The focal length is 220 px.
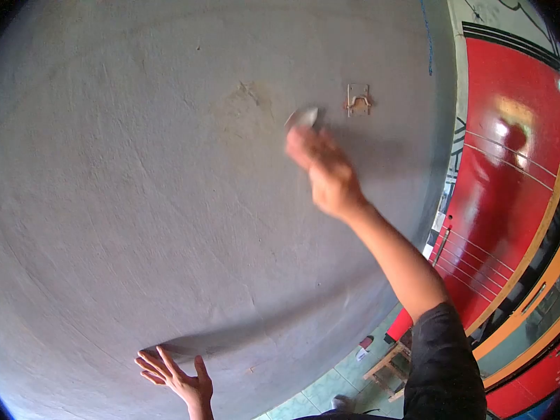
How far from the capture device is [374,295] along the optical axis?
963 mm

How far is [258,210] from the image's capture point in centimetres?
30.9

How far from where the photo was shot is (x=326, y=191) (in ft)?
1.002

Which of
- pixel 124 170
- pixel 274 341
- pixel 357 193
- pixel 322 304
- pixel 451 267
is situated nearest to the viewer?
pixel 124 170

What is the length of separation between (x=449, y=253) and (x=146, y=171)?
1109 mm

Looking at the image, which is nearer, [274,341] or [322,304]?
[274,341]

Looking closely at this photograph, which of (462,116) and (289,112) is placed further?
(462,116)

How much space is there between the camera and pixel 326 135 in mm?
312

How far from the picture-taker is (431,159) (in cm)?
70.4

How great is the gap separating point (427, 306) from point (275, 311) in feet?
1.045

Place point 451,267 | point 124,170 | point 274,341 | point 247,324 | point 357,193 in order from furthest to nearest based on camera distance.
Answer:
point 451,267, point 274,341, point 247,324, point 357,193, point 124,170

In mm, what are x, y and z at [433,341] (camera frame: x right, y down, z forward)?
(221, 185, 204)

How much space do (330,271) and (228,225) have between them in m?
0.328

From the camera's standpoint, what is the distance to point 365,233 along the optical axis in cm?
32.3

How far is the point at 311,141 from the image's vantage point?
0.291m

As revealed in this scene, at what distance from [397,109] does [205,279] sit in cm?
54.7

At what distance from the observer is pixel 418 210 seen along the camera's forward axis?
82.1 cm

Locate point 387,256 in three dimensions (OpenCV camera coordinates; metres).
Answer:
(0.172, 0.073, 0.310)

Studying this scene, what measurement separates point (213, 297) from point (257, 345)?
0.835ft

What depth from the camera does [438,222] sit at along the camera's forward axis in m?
1.143

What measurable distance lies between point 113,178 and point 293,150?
0.743ft

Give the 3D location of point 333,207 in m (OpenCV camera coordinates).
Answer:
(0.082, -0.004, 0.324)

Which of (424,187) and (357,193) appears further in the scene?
(424,187)
